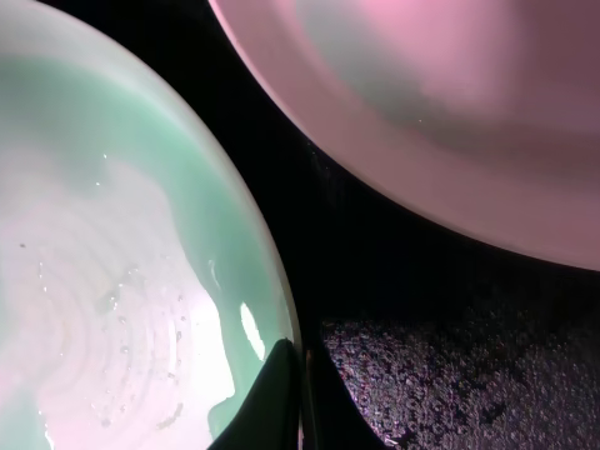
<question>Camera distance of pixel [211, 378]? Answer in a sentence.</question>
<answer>Its depth is about 11.2 centimetres.</answer>
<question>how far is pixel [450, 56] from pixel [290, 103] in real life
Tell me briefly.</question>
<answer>~3.5 centimetres</answer>
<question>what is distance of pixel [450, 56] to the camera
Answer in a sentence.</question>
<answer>The camera is 8.5 centimetres from pixel [450, 56].</answer>
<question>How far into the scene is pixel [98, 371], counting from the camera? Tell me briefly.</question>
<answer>Close to 12.1 centimetres.</answer>
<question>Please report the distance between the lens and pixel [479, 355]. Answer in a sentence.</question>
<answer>Its depth is about 9.6 centimetres.</answer>
